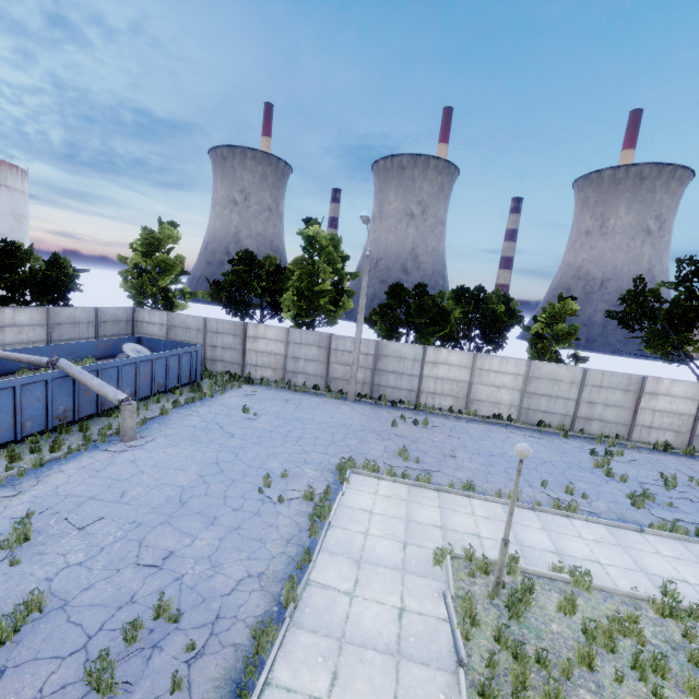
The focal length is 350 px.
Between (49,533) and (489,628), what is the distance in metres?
9.64

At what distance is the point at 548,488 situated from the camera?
12.8 m

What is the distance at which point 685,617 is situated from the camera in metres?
7.37

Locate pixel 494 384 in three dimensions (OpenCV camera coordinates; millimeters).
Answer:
(8456, 2074, 20422)

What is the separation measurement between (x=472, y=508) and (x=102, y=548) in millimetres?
9836

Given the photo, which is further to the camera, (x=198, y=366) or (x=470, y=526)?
(x=198, y=366)

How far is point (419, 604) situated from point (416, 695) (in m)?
1.74

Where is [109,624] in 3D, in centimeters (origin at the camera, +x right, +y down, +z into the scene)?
(-415, 476, 605)

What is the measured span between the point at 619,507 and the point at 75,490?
55.9 feet

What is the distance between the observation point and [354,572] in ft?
25.6

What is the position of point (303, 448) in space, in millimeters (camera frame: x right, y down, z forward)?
(-1831, 3900, 13789)

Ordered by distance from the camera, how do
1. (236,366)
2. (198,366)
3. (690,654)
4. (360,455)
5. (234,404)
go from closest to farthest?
(690,654) < (360,455) < (234,404) < (198,366) < (236,366)

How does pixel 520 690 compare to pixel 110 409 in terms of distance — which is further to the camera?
pixel 110 409

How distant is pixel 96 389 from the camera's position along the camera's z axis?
1242cm

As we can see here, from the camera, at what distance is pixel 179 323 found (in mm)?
23797

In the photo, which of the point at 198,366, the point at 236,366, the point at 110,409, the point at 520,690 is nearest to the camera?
the point at 520,690

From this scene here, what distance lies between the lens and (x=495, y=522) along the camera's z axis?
10305 mm

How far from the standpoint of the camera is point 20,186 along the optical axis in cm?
4284

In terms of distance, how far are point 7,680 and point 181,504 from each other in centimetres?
451

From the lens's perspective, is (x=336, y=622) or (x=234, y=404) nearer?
(x=336, y=622)

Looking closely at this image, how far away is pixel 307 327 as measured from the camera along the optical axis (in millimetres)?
23562

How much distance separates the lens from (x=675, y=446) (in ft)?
62.2

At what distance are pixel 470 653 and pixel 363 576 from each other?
2416mm
